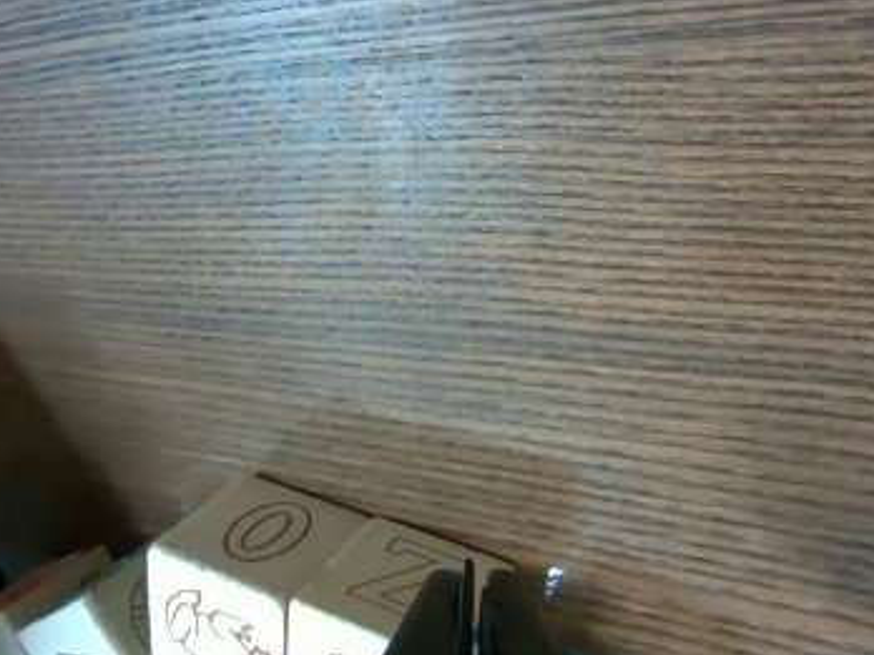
- Left or right of the claw is the plain-faced cube at x=350, y=603?
= left
- gripper pushed 6 centimetres where it points... still short of the plain-faced cube at x=350, y=603? Return a boolean.
= False
- The gripper tips — how far from the pale wooden cube at x=234, y=560 in cm? Round it.
= 6
